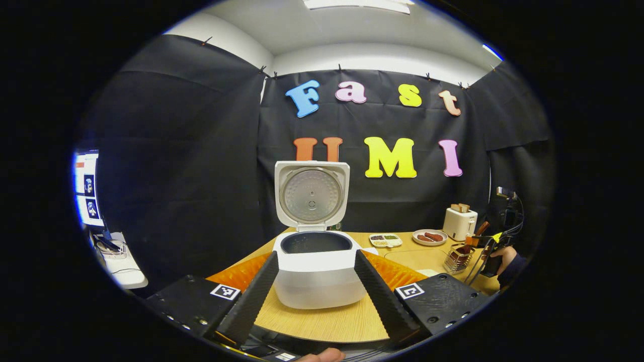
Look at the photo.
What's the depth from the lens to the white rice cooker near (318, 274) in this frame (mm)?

The camera is separated from the white rice cooker near (318, 274) by 221 millimetres.

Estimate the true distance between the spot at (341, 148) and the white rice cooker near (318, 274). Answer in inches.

From the spot at (341, 148) to the white rice cooker near (318, 274) it is 34 inches.

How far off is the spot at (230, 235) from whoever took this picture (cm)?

The spot at (230, 235) appears at a camera distance of 78 centimetres.

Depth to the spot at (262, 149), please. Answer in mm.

The distance between the lens and the spot at (262, 149) is 977 millimetres.

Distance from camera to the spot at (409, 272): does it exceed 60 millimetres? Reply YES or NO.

YES

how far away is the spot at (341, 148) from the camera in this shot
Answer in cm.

In camera coordinates, the spot at (341, 148) has a depth of 98 centimetres.

